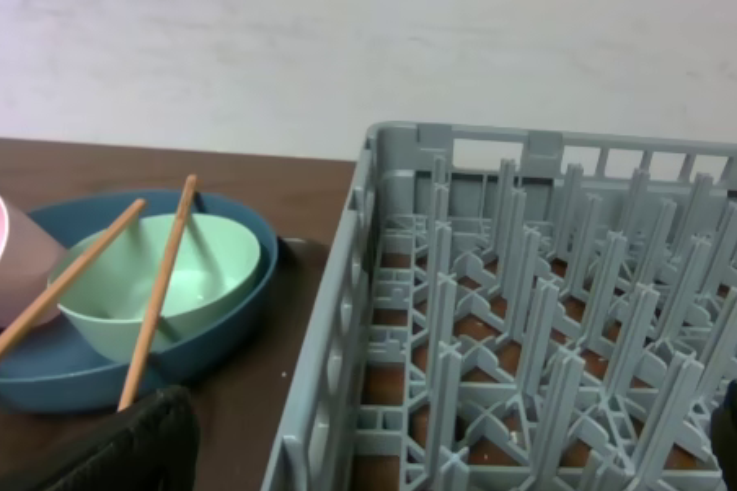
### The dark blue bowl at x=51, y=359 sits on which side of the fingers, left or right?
left

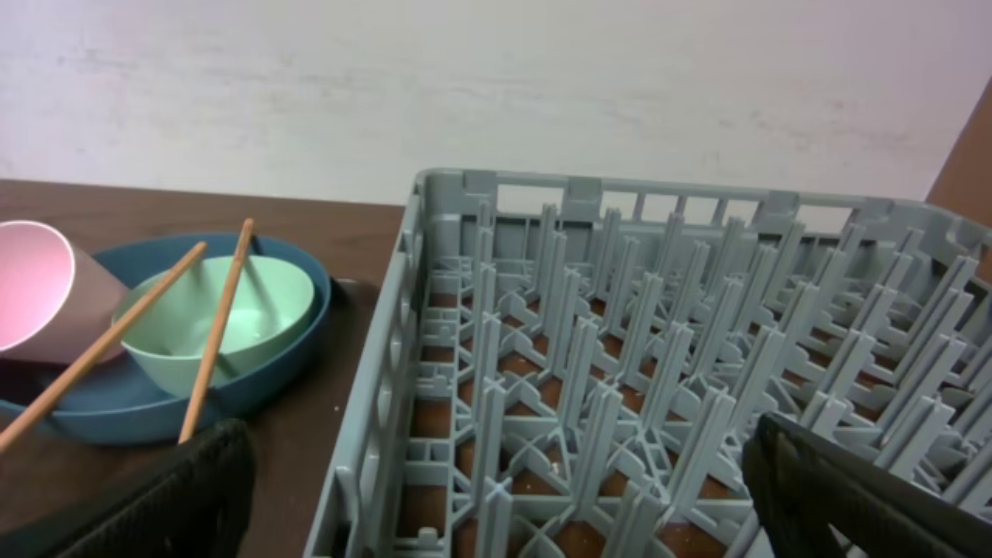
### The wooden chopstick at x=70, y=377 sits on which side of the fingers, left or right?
left

